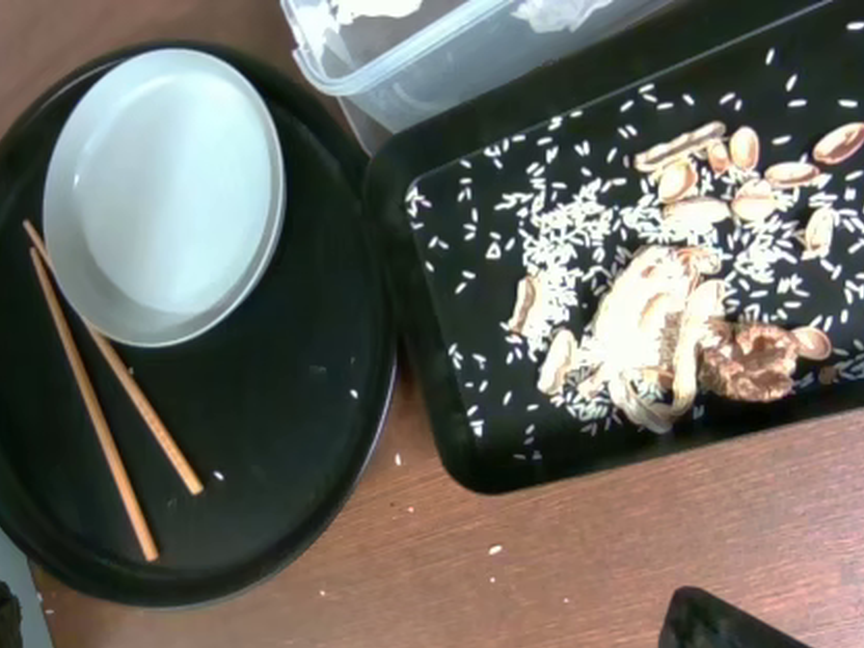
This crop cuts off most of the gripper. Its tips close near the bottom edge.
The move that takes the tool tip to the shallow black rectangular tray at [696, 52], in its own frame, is 17cm to the right, 8cm up and 28cm forward.
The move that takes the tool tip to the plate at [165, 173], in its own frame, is 12cm to the left, 1cm up and 39cm forward.
